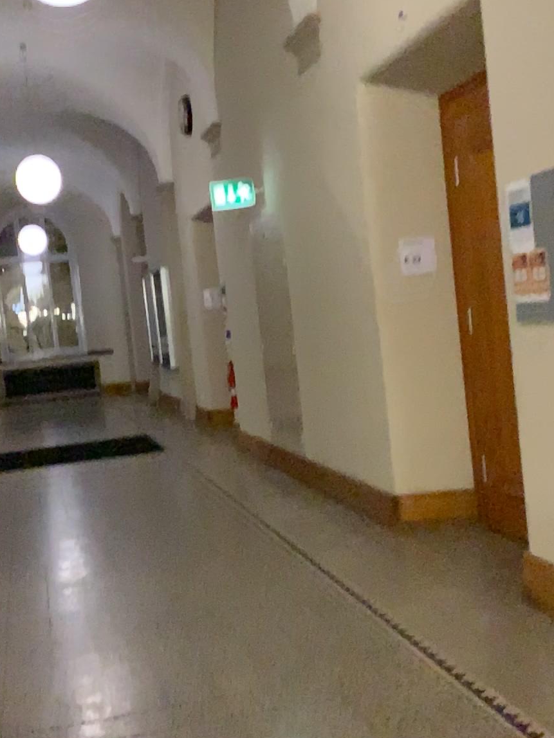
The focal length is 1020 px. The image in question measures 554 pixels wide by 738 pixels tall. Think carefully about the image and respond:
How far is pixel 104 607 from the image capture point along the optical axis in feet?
15.9

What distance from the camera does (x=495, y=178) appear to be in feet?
14.4

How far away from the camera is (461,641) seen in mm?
4052

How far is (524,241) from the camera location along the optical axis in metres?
4.20

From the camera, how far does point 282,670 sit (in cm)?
393

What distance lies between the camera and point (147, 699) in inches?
148

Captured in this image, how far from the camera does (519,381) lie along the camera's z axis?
4521mm

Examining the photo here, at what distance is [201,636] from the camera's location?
14.4 feet

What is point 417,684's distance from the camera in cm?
366
